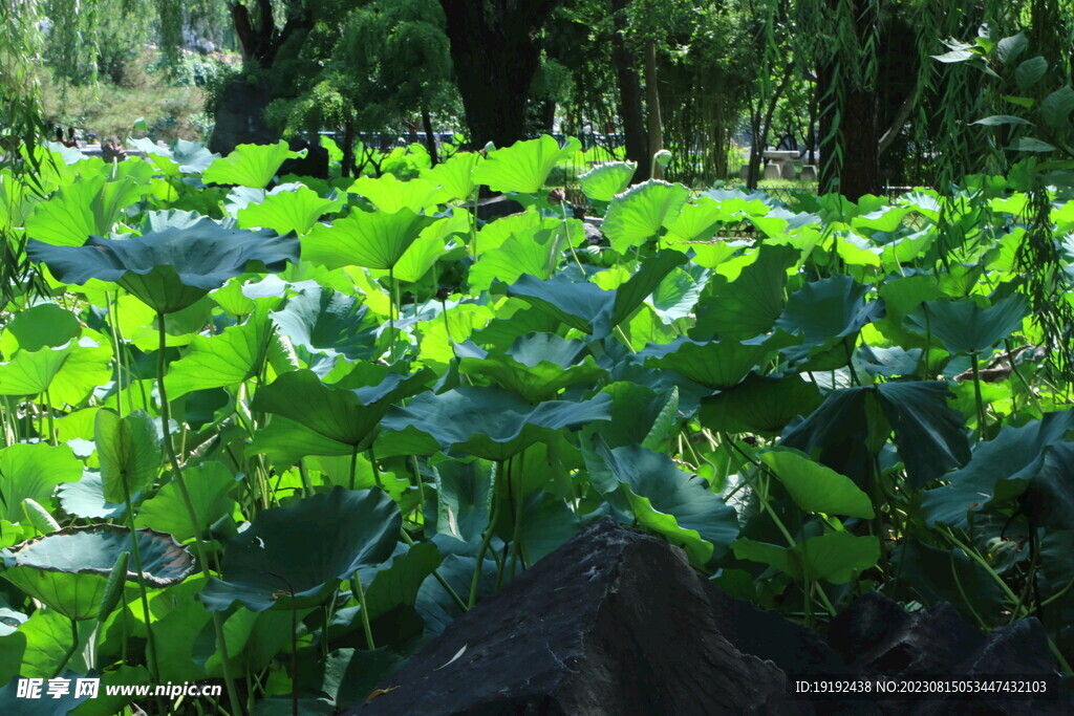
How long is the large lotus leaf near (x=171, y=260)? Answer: That's around 0.51 m.
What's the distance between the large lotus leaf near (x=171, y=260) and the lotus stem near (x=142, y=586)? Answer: Around 0.62 m.
